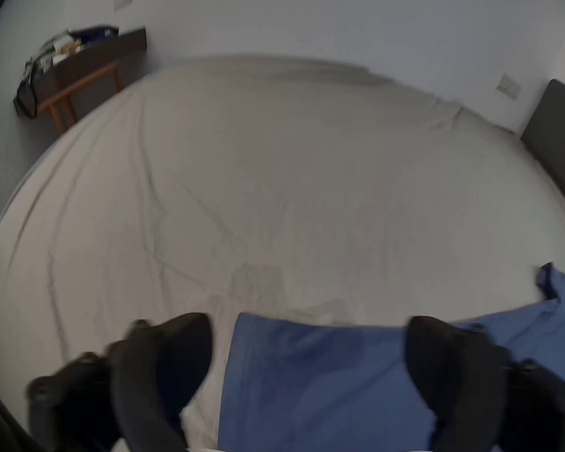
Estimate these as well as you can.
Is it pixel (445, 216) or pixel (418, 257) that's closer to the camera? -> That's pixel (418, 257).
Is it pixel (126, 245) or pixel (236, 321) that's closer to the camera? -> That's pixel (236, 321).
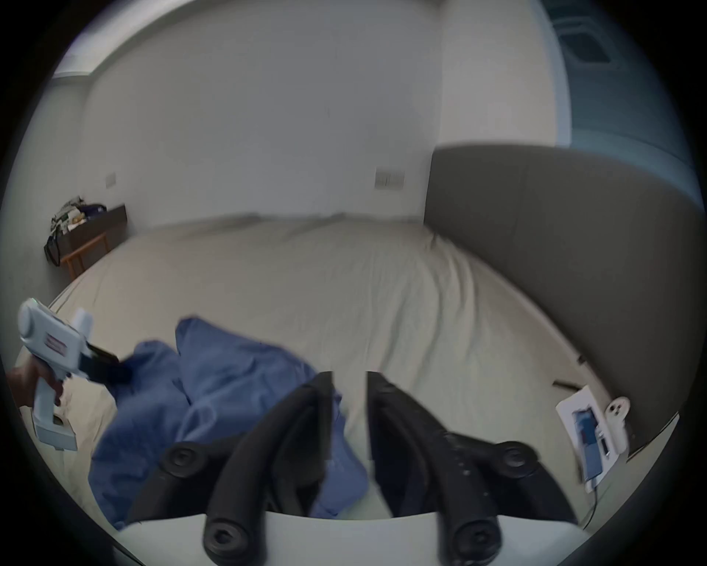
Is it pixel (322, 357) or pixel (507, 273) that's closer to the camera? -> That's pixel (322, 357).
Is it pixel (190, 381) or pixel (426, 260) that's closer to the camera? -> That's pixel (190, 381).
